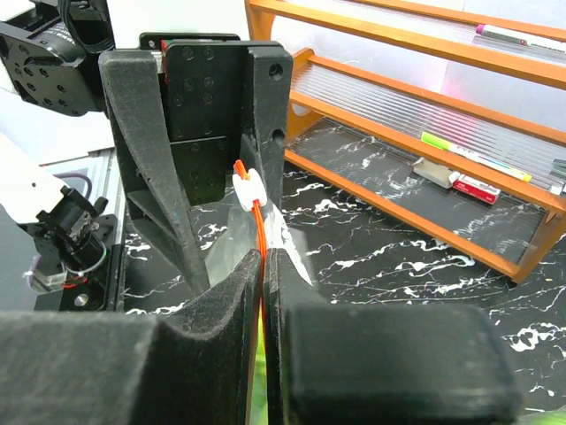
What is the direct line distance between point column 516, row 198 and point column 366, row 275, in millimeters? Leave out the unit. 312
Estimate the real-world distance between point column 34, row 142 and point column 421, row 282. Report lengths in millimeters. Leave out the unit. 803
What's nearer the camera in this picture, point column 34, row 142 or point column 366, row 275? point column 366, row 275
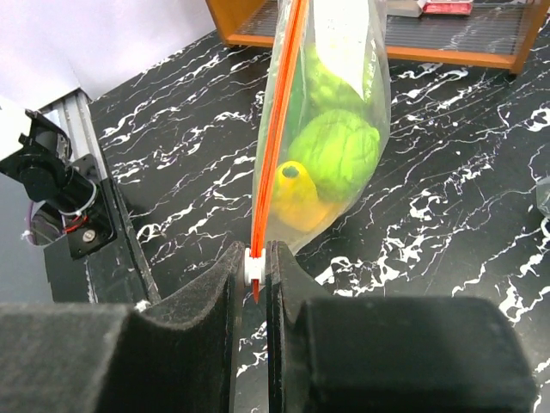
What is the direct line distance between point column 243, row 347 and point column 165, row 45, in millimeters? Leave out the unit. 635
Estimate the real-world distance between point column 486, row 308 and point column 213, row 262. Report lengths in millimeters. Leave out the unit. 407
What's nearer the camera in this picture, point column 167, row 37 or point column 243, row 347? point column 243, row 347
